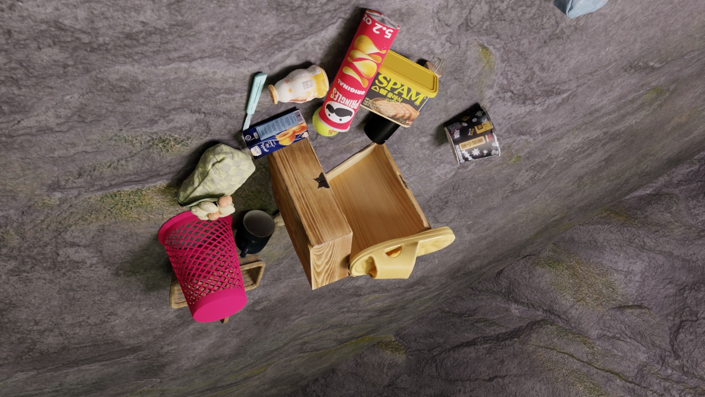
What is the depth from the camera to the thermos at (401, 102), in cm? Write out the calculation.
Edge pixels: (421, 59), (377, 144)
Actual span across the line of sight: about 21.1 cm
Span in pixels = sqrt((421 - 377)^2 + (144 - 59)^2) = 96 px
Focal length: about 510 px
Depth = focal length * actual span / span in pixels = 510 * 21.1 / 96 = 112.1 cm
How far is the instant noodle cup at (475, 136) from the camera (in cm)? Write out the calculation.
Edge pixels: (475, 103), (497, 156)
Actual span across the line of sight: about 14.9 cm
Span in pixels = sqrt((497 - 475)^2 + (156 - 103)^2) = 57 px
Depth = focal length * actual span / span in pixels = 510 * 14.9 / 57 = 133.3 cm
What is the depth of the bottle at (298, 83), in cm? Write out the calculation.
Edge pixels: (270, 94), (327, 78)
Actual span across the line of sight: about 11.3 cm
Span in pixels = sqrt((327 - 270)^2 + (94 - 78)^2) = 59 px
Depth = focal length * actual span / span in pixels = 510 * 11.3 / 59 = 97.7 cm
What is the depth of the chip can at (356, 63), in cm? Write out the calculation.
Edge pixels: (384, 16), (327, 130)
Actual span across the line of sight: about 23.8 cm
Span in pixels = sqrt((384 - 327)^2 + (130 - 16)^2) = 127 px
Depth = focal length * actual span / span in pixels = 510 * 23.8 / 127 = 95.6 cm
